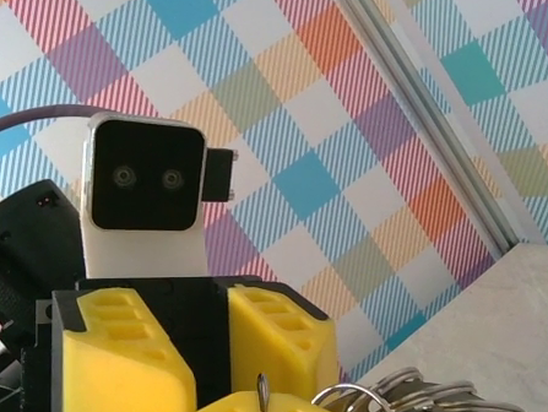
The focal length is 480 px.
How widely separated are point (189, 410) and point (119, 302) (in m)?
0.057

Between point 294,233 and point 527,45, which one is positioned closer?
point 527,45

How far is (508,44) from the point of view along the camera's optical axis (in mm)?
649

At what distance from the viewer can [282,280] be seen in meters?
0.794

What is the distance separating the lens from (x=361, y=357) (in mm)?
830

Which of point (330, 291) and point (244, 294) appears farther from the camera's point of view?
point (330, 291)

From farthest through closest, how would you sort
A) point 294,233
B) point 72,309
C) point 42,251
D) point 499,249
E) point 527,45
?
point 499,249, point 294,233, point 527,45, point 42,251, point 72,309

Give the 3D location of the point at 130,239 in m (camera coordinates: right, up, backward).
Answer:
(-0.057, -0.013, -0.189)

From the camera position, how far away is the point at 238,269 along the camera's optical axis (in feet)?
2.543

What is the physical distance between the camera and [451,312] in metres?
0.773

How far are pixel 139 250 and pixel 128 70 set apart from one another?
623 mm

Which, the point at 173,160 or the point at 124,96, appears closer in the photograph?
the point at 173,160

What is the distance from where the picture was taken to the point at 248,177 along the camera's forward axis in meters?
0.785

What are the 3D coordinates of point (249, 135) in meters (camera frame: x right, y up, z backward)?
(-0.040, 0.113, -0.789)

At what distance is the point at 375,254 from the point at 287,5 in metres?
0.441

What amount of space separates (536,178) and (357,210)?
275 mm

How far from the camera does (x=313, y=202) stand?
0.812 meters

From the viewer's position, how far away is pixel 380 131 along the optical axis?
0.847 m

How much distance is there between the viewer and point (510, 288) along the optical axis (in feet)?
2.402

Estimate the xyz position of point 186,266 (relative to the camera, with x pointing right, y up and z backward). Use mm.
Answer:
(-36, -25, -196)

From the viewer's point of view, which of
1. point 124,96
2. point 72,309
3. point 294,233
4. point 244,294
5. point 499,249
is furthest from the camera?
point 499,249

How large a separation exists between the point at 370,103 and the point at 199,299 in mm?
717

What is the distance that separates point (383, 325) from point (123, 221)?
0.732 meters
